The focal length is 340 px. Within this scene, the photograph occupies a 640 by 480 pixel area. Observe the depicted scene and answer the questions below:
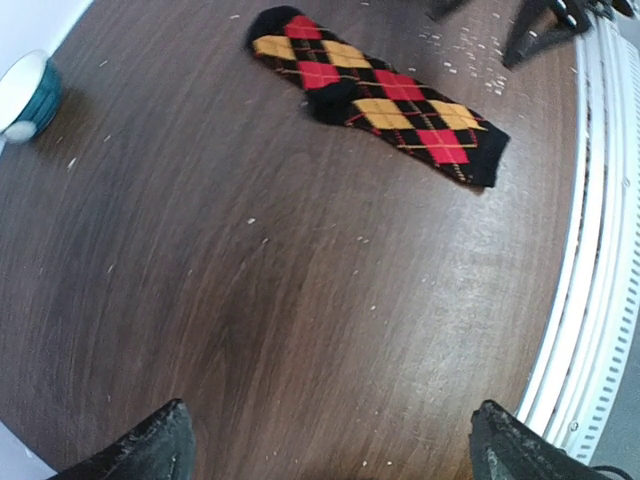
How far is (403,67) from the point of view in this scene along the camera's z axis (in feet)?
0.996

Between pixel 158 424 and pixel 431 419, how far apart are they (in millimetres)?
250

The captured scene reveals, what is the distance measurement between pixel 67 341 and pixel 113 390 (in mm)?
76

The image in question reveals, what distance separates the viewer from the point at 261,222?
284 mm

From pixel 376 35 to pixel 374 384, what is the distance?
34.6cm

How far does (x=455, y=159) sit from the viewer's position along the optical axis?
0.283 m

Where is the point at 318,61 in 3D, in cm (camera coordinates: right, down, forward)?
(-1.0, -18.7, 29.9)

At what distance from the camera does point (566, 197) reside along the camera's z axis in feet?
0.929

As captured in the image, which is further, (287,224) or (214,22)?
(214,22)

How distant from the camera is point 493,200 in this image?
28.4 centimetres

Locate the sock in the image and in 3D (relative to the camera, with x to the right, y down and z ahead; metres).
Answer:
(375, 95), at (0.044, -0.145, 0.292)

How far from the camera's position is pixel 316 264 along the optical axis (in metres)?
0.279

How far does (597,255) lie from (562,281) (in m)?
0.058

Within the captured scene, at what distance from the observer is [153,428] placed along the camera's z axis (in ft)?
0.238

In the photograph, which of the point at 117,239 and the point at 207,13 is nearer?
the point at 117,239

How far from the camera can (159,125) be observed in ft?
0.983

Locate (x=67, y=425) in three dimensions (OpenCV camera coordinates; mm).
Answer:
(-289, 194, 260)

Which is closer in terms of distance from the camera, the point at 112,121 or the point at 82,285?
the point at 82,285
